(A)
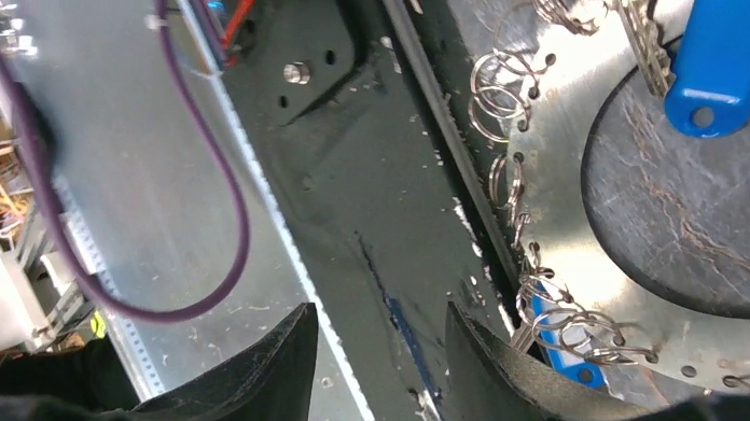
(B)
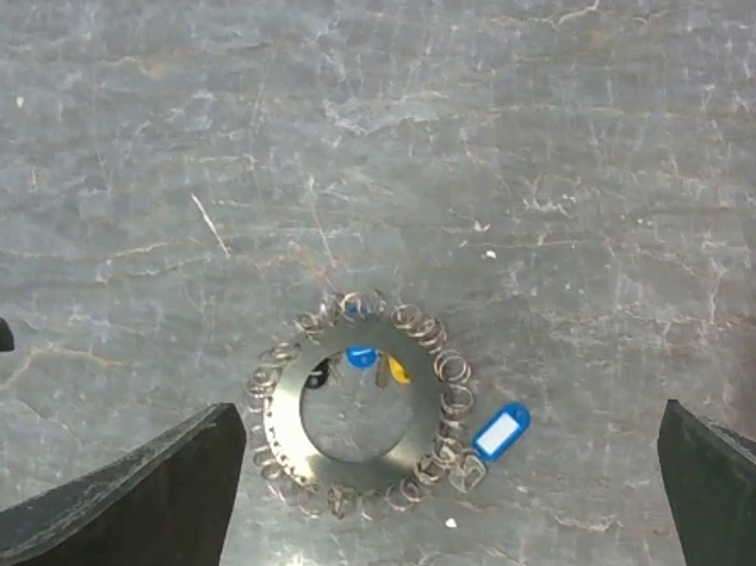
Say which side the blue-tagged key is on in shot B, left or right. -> Right
